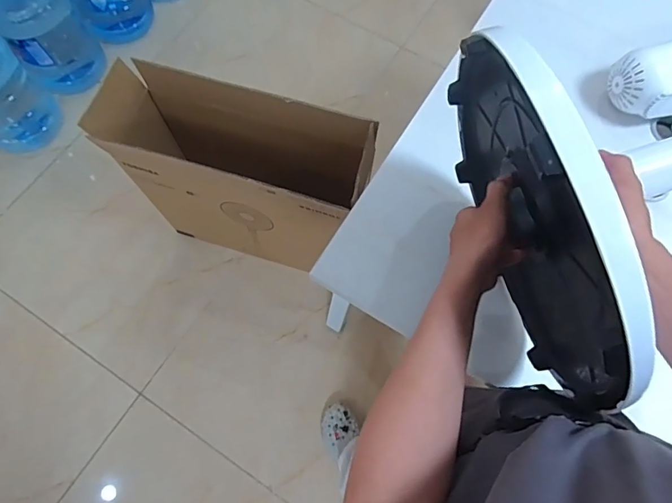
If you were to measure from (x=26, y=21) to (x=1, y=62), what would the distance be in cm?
15.2

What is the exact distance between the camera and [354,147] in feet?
3.22

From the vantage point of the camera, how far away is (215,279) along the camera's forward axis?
1414 millimetres

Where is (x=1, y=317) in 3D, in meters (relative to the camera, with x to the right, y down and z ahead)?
(-1.063, 0.211, 1.397)

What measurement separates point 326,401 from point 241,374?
0.27 metres

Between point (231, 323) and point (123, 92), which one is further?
point (231, 323)

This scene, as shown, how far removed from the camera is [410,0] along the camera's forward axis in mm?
1735

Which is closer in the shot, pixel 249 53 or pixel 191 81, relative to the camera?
pixel 191 81

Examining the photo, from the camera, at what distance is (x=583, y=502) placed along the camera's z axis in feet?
0.89

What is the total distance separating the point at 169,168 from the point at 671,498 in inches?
40.63

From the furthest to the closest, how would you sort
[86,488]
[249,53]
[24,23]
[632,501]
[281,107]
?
[249,53]
[24,23]
[86,488]
[281,107]
[632,501]

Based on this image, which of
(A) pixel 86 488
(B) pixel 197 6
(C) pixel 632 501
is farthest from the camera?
(B) pixel 197 6

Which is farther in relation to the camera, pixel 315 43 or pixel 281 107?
pixel 315 43

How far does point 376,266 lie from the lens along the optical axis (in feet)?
2.26

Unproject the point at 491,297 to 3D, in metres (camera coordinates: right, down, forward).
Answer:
(0.241, 0.071, 0.681)

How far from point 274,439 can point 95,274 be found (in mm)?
828

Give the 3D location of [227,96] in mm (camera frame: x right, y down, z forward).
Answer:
(-248, -357, 1009)

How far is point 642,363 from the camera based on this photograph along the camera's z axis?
0.32m

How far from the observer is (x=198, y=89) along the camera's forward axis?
101.4cm

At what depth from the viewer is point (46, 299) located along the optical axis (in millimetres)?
1428

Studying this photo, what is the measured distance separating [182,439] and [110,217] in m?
0.78

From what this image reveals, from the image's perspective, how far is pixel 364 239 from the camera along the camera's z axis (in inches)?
27.43

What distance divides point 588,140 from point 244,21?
1.60 metres
